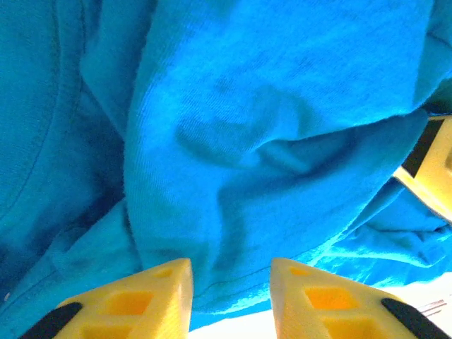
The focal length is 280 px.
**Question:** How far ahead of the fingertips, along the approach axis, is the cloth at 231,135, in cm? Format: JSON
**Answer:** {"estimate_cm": 2.0}

